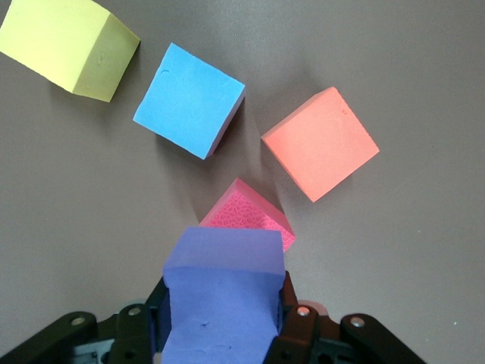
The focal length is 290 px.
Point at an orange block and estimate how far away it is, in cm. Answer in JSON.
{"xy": [320, 143], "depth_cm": 21.3}
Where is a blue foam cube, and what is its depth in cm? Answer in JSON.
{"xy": [224, 273], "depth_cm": 13.3}
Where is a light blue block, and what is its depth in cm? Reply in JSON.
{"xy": [191, 102], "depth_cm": 20.8}
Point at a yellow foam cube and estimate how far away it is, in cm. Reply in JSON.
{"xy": [71, 41], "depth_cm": 20.0}
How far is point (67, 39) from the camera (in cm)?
19.9
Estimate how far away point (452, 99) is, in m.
0.266
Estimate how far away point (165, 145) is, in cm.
27.2
